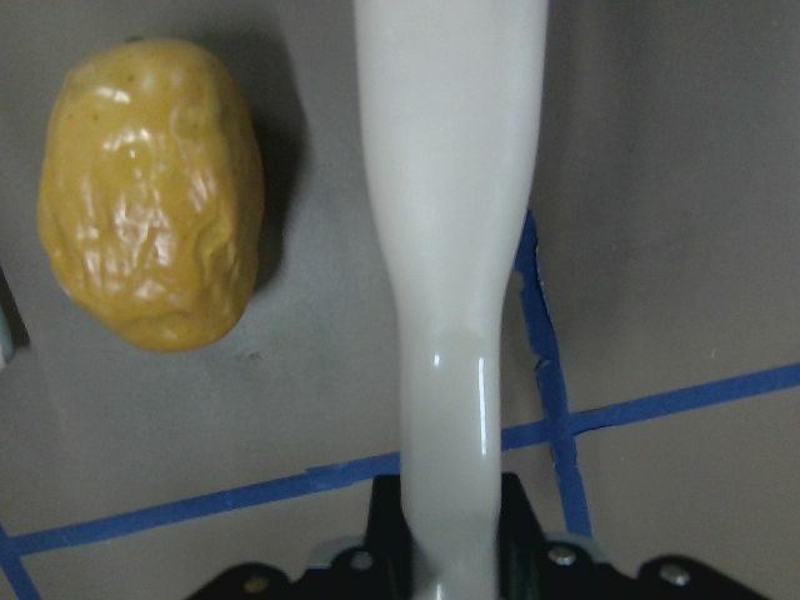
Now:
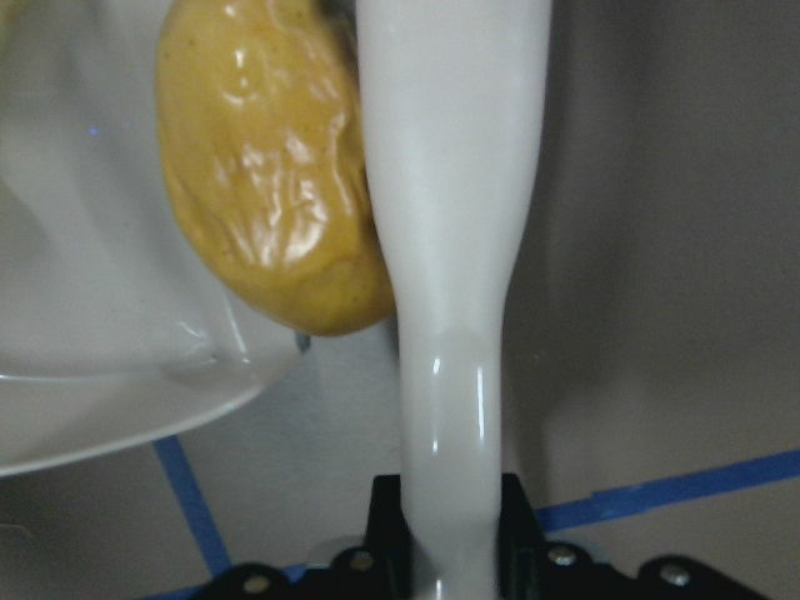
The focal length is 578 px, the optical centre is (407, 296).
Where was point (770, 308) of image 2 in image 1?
hidden
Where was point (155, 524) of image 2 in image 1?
out of view
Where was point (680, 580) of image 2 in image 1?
on the gripper
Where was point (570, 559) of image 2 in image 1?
on the gripper
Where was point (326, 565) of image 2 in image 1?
on the gripper
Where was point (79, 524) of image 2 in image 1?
out of view
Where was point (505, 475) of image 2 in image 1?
on the gripper
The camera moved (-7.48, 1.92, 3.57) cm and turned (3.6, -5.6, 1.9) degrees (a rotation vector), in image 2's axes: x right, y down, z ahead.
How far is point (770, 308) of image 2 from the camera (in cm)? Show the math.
Same point in image 1: hidden, so can't triangulate
Estimated depth ≈ 17.6 cm
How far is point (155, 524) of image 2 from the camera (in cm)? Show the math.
Same point in image 1: out of view, so can't triangulate
Estimated depth ≈ 21.2 cm
